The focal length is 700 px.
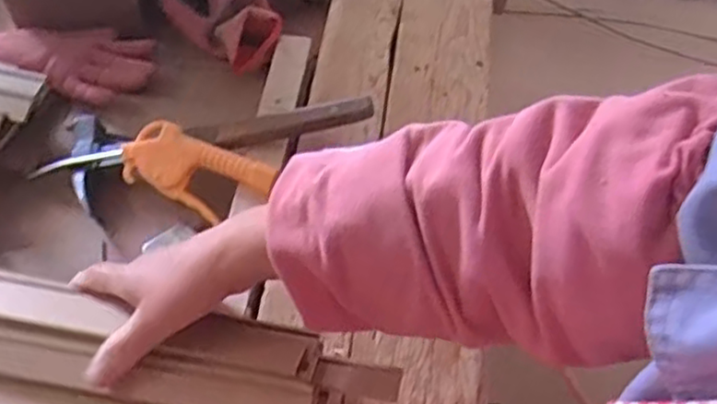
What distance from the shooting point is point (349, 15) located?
693 millimetres

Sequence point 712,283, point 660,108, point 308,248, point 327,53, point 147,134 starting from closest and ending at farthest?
1. point 712,283
2. point 660,108
3. point 308,248
4. point 147,134
5. point 327,53

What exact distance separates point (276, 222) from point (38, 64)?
373 millimetres

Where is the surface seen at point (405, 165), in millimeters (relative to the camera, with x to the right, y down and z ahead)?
(26, -20, 390)

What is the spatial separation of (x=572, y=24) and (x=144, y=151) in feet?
4.853

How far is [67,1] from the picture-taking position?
673 mm

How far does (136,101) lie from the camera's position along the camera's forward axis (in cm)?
67.8

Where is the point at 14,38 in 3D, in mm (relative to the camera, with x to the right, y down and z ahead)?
(-326, -155, 662)

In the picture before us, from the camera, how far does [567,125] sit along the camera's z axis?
0.339 metres

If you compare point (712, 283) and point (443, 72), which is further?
point (443, 72)

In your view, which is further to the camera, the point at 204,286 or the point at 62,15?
the point at 62,15

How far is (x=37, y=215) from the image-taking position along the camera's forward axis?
1.936 feet

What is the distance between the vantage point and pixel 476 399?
0.524 m

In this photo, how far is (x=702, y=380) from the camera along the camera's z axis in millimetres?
266

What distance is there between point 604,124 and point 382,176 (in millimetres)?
120

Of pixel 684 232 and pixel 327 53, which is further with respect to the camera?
pixel 327 53

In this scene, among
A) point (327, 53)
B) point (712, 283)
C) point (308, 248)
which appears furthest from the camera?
point (327, 53)

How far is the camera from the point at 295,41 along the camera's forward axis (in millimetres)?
668

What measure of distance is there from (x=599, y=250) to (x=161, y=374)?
284 millimetres

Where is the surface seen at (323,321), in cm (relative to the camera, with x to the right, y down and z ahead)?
(-2.1, 7.1, 41.7)

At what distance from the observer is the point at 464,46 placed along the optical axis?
2.342 ft

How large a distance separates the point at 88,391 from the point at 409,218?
24.5 cm

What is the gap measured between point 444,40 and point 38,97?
39.6 cm
